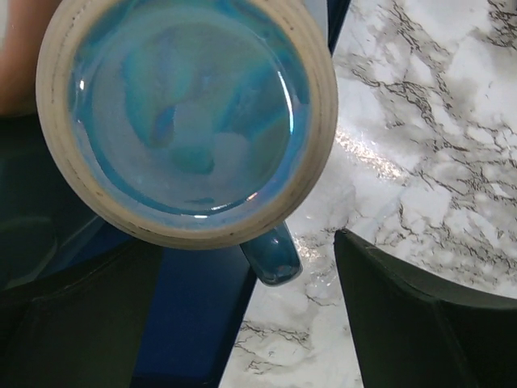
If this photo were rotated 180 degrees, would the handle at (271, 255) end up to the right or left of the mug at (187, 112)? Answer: Left
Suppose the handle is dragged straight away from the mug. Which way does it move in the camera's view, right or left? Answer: Right
